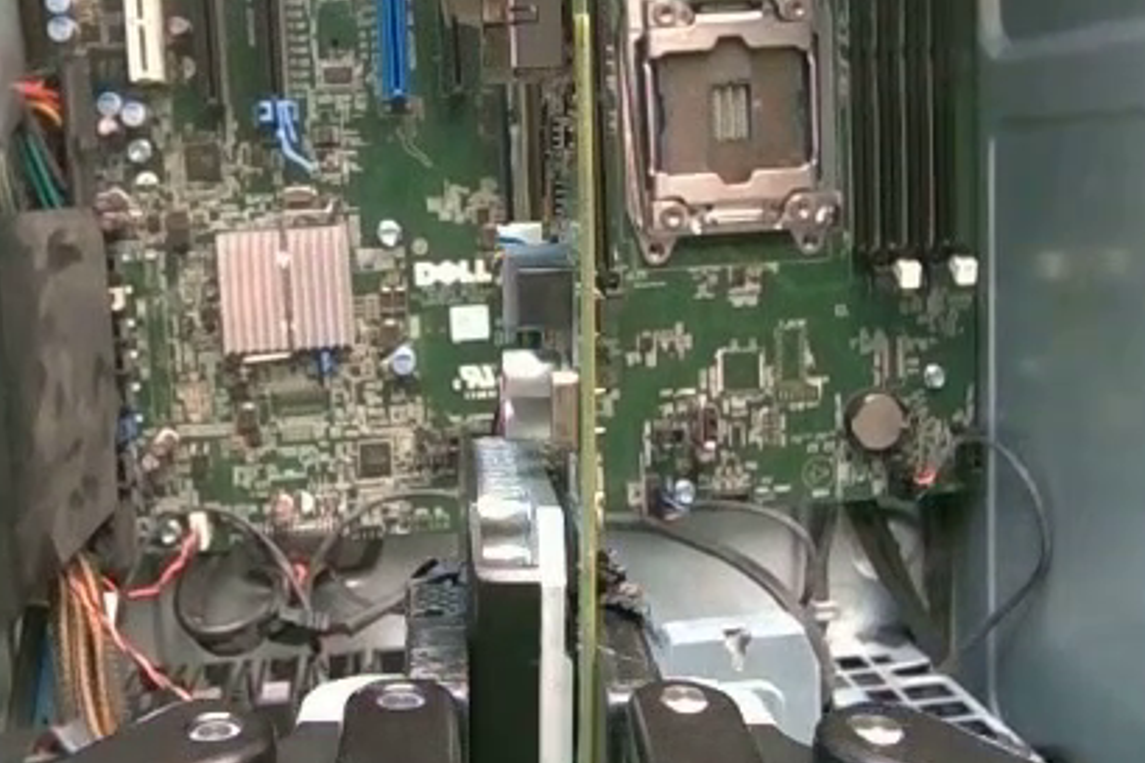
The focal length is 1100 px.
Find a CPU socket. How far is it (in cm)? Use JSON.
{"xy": [730, 132], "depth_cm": 38.4}
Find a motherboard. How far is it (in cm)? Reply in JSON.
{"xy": [333, 202], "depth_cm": 37.5}
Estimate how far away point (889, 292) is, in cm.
39.5
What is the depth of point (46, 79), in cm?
34.0
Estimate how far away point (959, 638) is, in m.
0.42
